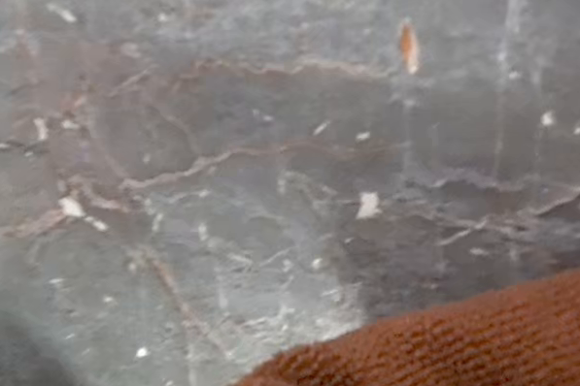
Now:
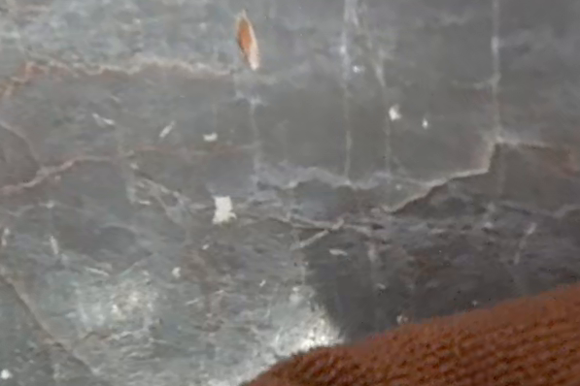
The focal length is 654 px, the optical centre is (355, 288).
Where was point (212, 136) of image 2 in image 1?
[365, 134]
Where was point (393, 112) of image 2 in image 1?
[547, 118]
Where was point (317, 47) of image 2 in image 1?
[476, 53]
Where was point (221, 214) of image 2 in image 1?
[367, 210]
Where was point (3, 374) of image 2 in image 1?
[140, 352]
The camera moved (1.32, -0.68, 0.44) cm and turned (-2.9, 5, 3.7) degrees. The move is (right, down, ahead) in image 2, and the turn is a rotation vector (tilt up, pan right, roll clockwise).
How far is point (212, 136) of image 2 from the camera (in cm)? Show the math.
Match in image 1: (365, 134)
Lens distortion: small, but non-square pixels can throw off triangulation
Estimated depth ≈ 10.5 cm
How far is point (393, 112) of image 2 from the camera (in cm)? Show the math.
Match in image 1: (547, 118)
Lens distortion: small, but non-square pixels can throw off triangulation
Estimated depth ≈ 9.7 cm
